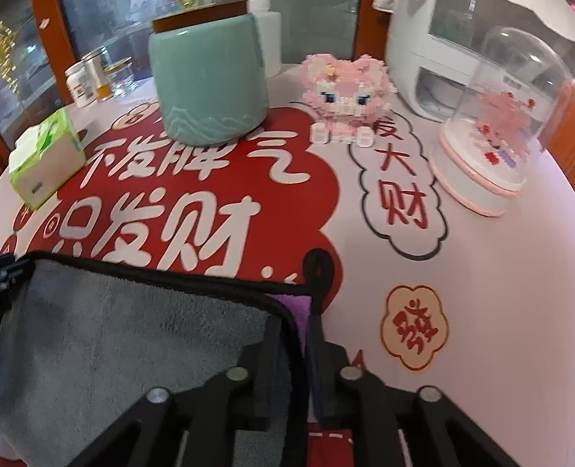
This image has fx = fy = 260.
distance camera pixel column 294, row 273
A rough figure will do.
0.17 m
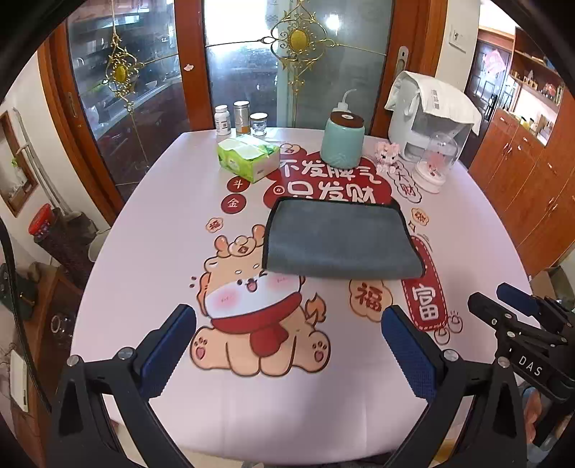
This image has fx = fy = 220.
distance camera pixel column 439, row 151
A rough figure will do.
0.46 m
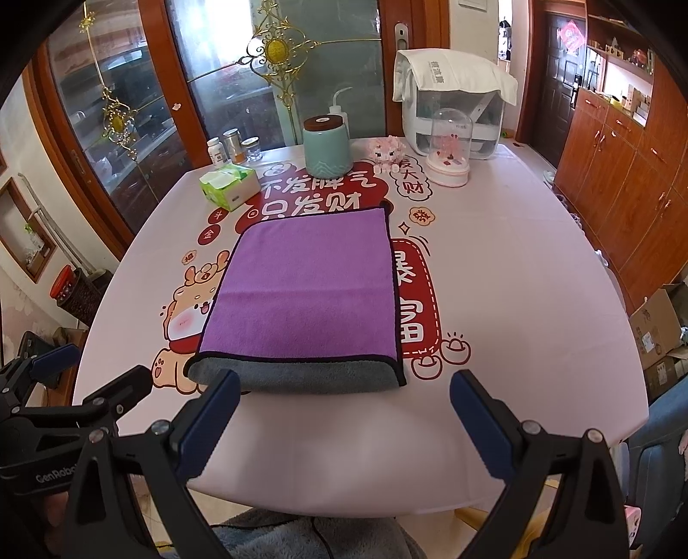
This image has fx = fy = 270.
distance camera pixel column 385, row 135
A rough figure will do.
0.75 m
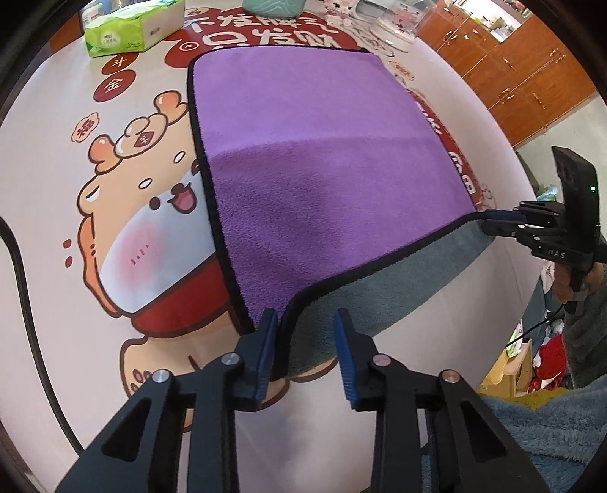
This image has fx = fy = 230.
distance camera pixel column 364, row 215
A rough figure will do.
0.17 m
